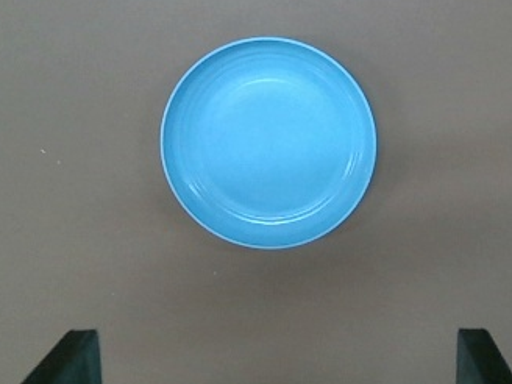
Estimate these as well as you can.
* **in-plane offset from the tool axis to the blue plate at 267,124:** Left by 1.5 inches and up by 0.7 inches.
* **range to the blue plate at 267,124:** 22.5 inches.
